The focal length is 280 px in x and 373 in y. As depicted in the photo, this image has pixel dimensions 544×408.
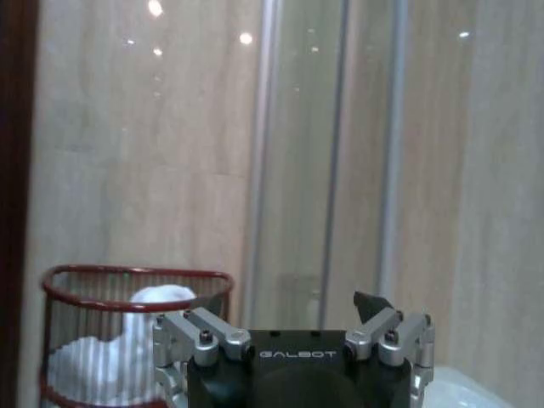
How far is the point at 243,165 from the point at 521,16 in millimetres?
1016

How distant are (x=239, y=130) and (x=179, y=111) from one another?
0.162m

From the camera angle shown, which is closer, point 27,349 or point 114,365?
point 114,365

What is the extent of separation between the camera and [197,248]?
0.748 meters

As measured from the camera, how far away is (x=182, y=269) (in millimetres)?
737

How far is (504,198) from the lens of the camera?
0.921 m

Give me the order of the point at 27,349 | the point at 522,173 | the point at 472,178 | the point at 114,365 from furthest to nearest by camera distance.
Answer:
the point at 472,178 > the point at 522,173 > the point at 27,349 > the point at 114,365

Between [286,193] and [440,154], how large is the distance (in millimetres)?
641

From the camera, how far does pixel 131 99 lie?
26.82 inches

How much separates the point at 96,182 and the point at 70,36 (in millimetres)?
257

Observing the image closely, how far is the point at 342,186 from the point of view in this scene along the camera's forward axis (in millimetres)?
438

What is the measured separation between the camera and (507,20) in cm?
96.3

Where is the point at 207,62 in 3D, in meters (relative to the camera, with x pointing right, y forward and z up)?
(-0.182, 0.743, 0.300)

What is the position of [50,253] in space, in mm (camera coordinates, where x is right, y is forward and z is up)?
(-524, 635, -77)

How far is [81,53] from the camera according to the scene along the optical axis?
0.640 metres

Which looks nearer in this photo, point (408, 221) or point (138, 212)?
point (138, 212)

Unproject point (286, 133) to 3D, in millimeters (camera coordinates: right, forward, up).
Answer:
(33, 820, 171)

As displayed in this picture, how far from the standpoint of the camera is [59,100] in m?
0.629

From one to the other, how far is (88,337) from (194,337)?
502 mm

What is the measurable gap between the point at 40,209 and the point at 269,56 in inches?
24.65

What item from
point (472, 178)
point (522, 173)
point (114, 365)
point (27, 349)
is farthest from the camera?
point (472, 178)

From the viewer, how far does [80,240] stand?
0.654 metres

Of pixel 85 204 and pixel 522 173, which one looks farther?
pixel 522 173
